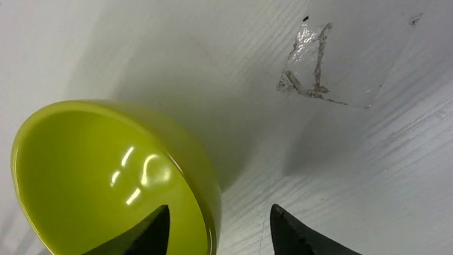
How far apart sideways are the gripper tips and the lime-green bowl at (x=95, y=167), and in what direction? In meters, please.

Left 0.074 m.

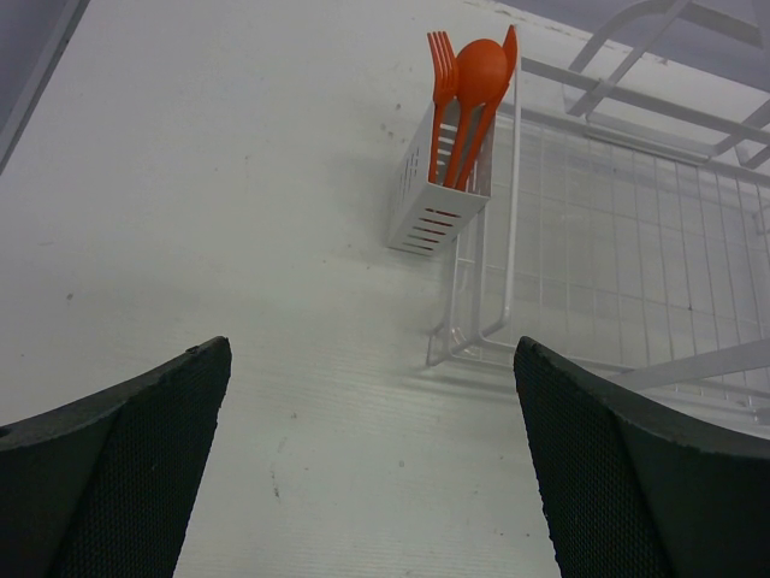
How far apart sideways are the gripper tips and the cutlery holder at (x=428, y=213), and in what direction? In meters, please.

Right 0.037 m.

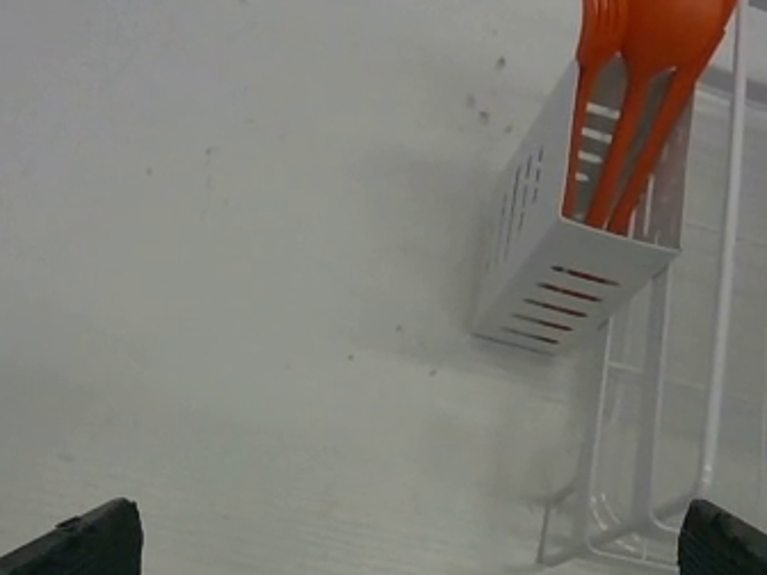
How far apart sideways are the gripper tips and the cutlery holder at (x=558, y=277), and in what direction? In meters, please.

Right 0.053 m.

